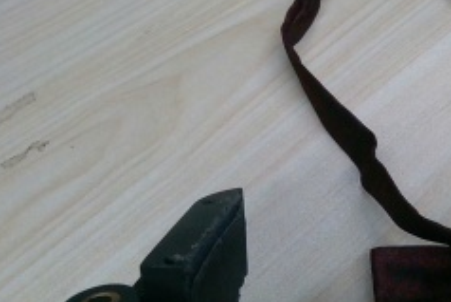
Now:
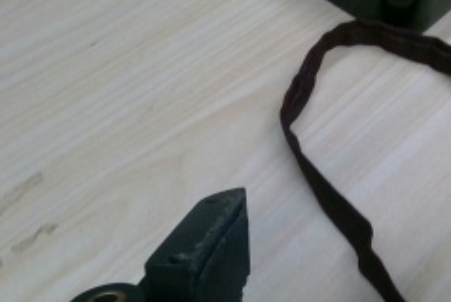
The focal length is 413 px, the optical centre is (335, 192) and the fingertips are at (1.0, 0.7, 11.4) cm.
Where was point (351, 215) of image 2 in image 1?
[355, 130]
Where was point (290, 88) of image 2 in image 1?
[292, 7]
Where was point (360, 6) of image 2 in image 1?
out of view
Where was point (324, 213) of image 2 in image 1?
[326, 131]
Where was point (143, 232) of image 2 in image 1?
[136, 149]
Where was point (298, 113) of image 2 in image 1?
[302, 36]
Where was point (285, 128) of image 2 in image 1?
[288, 49]
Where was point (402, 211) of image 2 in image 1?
[409, 130]
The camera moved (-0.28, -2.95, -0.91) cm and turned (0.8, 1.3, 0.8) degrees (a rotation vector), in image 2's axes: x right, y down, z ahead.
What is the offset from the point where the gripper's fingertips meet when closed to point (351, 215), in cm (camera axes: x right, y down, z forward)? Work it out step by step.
In image 1: (355, 130)
Lens distortion: small
Without the rotation = (355, 130) rotated by (-0.8, -1.3, -0.8) degrees = (345, 136)
Disparity in y = 136 - 215 = -79 px
Pixels from centre = 136 - 192 = -56 px
Depth = (focal length × move down - pixels from centre × move ahead) / disparity = (413 × (-2.95) - (-56) × (-0.91)) / (-79) = (-1218.35 - 50.96) / (-79) = -1269.31 / (-79) = 16.1 cm
Right of the camera = (x - centre x) × depth / focal length = (351 - 335) × 16.1 / 413 = 0.6 cm
Down from the camera = (y - centre y) × depth / focal length = (215 - 192) × 16.1 / 413 = 0.9 cm
Offset = (right, down, depth) - fingertips = (0.6, 0.9, 16.1) - (1.0, 0.7, 11.4) = (-0.4, 0.2, 4.7) cm
Between the fingers? no
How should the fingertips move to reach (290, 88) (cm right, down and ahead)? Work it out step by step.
In image 1: (292, 7)
Lens distortion: small
Without the rotation = (292, 7) rotated by (-0.8, -1.3, -0.8) degrees = (280, 14)
Disparity in y = 14 - 88 = -74 px
Pixels from centre = 14 - 192 = -178 px
Depth = (focal length × move down - pixels from centre × move ahead) / disparity = (413 × (-2.95) - (-178) × (-0.91)) / (-74) = (-1218.35 - 161.98) / (-74) = -1380.33 / (-74) = 18.7 cm
Right of the camera = (x - centre x) × depth / focal length = (290 - 335) × 18.7 / 413 = -2.0 cm
Down from the camera = (y - centre y) × depth / focal length = (88 - 192) × 18.7 / 413 = -4.7 cm
Offset = (right, down, depth) - fingertips = (-2.0, -4.7, 18.7) - (1.0, 0.7, 11.4) = (-3.0, -5.4, 7.3) cm
Between the fingers? no
